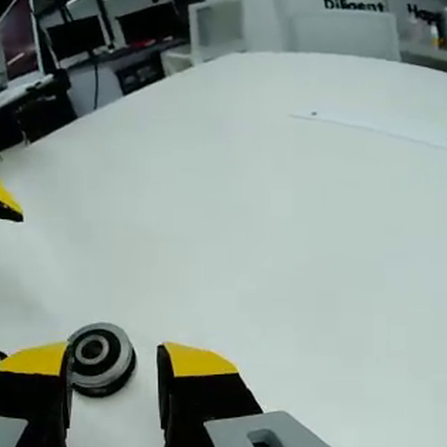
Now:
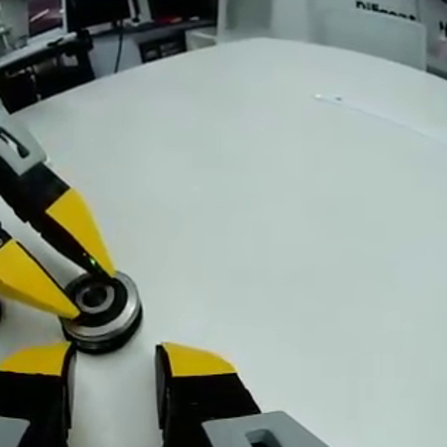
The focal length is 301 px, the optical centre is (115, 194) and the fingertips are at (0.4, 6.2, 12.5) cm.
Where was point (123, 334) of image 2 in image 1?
[120, 378]
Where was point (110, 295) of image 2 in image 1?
[105, 347]
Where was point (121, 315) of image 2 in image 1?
[117, 362]
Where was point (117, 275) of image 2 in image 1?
[110, 328]
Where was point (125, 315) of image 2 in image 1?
[120, 361]
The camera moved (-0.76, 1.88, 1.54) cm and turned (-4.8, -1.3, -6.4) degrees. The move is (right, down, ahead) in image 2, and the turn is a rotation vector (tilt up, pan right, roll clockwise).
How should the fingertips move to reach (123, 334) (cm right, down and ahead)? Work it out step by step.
Match in image 1: (120, 378)
Lens distortion: too large to triangulate
Depth: about 12.9 cm
Right of the camera: about 0.4 cm
Down from the camera: about 6.4 cm
From the fingertips = (right, down, depth) - fingertips = (0.4, 6.4, 12.9) - (0.4, 6.2, 12.5) = (0.0, 0.2, 0.4) cm
Between the fingers? yes
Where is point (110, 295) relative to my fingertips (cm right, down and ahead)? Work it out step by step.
Match in image 1: (105, 347)
Lens distortion: too large to triangulate
Depth: about 13.8 cm
Right of the camera: about -0.3 cm
Down from the camera: about 4.8 cm
From the fingertips = (right, down, depth) - fingertips = (-0.3, 4.8, 13.8) - (0.4, 6.2, 12.5) = (-0.7, -1.4, 1.3) cm
Between the fingers? maybe
